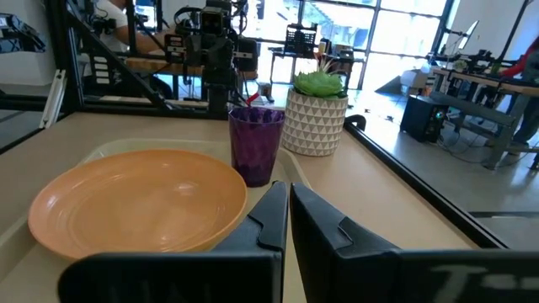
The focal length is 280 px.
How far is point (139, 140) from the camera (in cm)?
56.2
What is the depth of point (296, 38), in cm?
456.8
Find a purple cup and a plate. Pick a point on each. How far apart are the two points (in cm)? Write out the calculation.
Purple cup: at (248, 144), depth ~ 42.4 cm
Plate: at (145, 201), depth ~ 39.4 cm
Offset in the image plane ~ 16.9 cm
Depth offset = 42.4 - 39.4 = 3.0 cm
Straight-line distance = sqrt(offset in the image plane**2 + depth offset**2) = sqrt(16.9**2 + 3.0**2) = 17.2 cm
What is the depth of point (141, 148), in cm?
55.1
